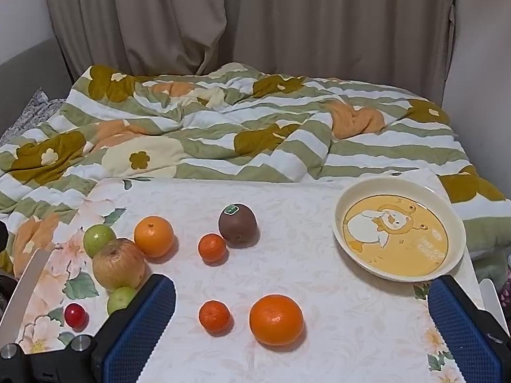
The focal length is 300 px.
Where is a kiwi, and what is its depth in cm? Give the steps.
Location: (238, 225)
Opposite edges: (218, 231), (256, 221)
Size in the image = √((256 − 218)² + (231 − 221)²) = 39 px
Actual size ≈ 5.3 cm
Depth = focal length × actual size / size in the image = 300 × 5.3 / 39 = 40.8 cm
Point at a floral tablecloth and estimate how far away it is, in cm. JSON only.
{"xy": [299, 373], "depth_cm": 27.9}
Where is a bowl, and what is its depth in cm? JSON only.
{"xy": [453, 219], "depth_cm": 41.5}
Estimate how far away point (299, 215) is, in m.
0.457
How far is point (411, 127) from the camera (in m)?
1.028
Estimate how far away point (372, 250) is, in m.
0.402
